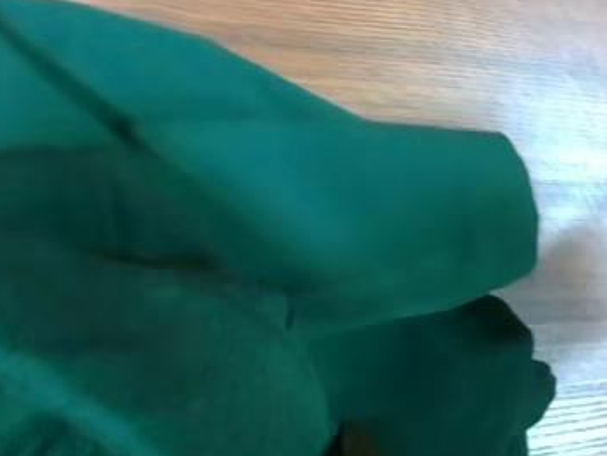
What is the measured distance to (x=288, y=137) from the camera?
24.0cm

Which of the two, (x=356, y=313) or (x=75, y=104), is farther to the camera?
(x=356, y=313)

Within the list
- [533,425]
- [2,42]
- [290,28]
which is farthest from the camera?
[533,425]

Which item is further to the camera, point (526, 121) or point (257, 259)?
point (526, 121)

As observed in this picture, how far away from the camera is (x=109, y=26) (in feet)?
0.72

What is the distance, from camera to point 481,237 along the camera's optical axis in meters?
0.28

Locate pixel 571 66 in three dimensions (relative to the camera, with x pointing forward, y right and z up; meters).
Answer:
(0.293, 0.141, 0.084)

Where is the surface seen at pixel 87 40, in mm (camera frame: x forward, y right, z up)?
(215, -82, 71)

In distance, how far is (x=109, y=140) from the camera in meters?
0.22

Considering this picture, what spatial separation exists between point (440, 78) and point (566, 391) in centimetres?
19.3

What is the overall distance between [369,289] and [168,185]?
0.10 meters

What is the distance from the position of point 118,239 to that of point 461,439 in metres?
0.19

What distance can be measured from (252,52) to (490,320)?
0.18 metres

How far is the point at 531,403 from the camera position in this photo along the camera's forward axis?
0.997 feet

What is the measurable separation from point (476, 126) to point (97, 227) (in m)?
0.18

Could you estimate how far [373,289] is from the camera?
259 mm

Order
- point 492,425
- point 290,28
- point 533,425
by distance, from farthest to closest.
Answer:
1. point 533,425
2. point 492,425
3. point 290,28

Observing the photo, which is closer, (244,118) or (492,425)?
(244,118)

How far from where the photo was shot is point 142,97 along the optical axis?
0.22m

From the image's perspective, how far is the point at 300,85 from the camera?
248 millimetres

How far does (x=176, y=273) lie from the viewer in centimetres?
22.0

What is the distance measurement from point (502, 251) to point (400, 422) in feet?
0.34

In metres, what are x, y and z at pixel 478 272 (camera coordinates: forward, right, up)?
(0.285, 0.090, -0.023)
